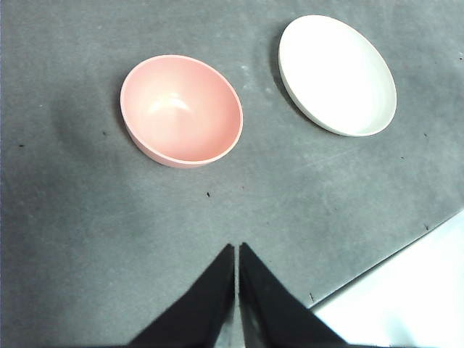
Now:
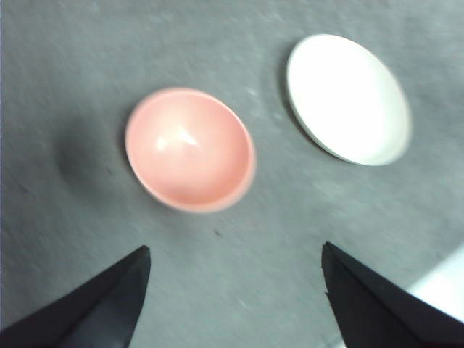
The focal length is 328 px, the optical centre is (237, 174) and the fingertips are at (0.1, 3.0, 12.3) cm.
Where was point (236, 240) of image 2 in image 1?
[226, 201]
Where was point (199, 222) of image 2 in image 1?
[191, 184]
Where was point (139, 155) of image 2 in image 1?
[132, 114]
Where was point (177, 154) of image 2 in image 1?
[170, 117]
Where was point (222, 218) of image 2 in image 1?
[213, 181]
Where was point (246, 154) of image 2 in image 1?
[238, 118]
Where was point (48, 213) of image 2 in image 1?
[44, 169]
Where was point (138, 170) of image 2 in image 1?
[132, 127]
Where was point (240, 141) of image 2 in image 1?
[231, 106]
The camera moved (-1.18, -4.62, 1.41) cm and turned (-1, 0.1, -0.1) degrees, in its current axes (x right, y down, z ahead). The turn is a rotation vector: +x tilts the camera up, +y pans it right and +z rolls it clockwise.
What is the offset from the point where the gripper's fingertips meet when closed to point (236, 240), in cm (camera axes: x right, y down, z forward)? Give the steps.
Same point in image 1: (226, 201)
Lens distortion: small
Without the rotation = (226, 201) rotated by (1, -0.1, 0.1) degrees = (225, 195)
Disparity in y = 195 − 240 = -45 px
Pixels from centre = 195 − 174 = 21 px
Depth = (focal length × move down − pixels from centre × move ahead) / disparity = (328 × (-4.62) − 21 × 1.41) / (-45) = (-1515.36 − 29.61) / (-45) = -1544.97 / (-45) = 34.3 cm
Right of the camera = (x − centre x) × depth / focal length = (236 − 237) × 34.3 / 328 = -0.1 cm
Down from the camera = (y − centre y) × depth / focal length = (240 − 174) × 34.3 / 328 = 6.9 cm
Offset = (right, down, depth) − fingertips = (-0.1, 6.9, 34.3) − (0.1, 3.0, 12.3) = (-0.2, 3.9, 22.0) cm
Between the fingers? no
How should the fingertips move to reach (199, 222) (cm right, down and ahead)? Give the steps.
Same point in image 1: (191, 184)
Lens distortion: small
Without the rotation = (191, 184) rotated by (1, -0.1, 0.1) degrees = (190, 178)
Disparity in y = 178 − 222 = -44 px
Pixels from centre = 178 − 174 = 4 px
Depth = (focal length × move down − pixels from centre × move ahead) / disparity = (328 × (-4.62) − 4 × 1.41) / (-44) = (-1515.36 − 5.64) / (-44) = -1521 / (-44) = 34.6 cm
Right of the camera = (x − centre x) × depth / focal length = (199 − 237) × 34.6 / 328 = -4.0 cm
Down from the camera = (y − centre y) × depth / focal length = (222 − 174) × 34.6 / 328 = 5.1 cm
Offset = (right, down, depth) − fingertips = (-4.0, 5.1, 34.6) − (0.1, 3.0, 12.3) = (-4.1, 2.1, 22.3) cm
Between the fingers? no
